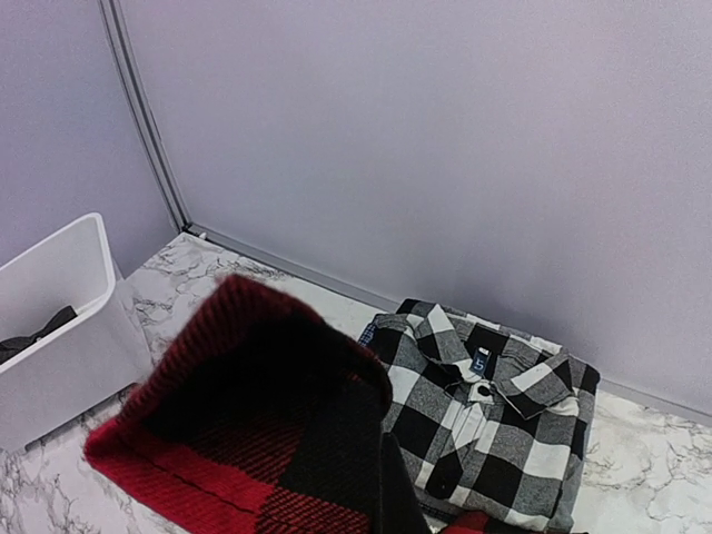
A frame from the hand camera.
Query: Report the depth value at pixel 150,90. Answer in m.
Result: 0.601 meters
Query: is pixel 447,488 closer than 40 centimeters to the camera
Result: yes
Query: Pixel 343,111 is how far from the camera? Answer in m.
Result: 0.417 meters
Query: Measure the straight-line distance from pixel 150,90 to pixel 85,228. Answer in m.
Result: 0.281 meters
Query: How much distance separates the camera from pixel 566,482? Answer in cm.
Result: 25.4 centimeters
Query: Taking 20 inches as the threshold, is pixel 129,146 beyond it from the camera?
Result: yes
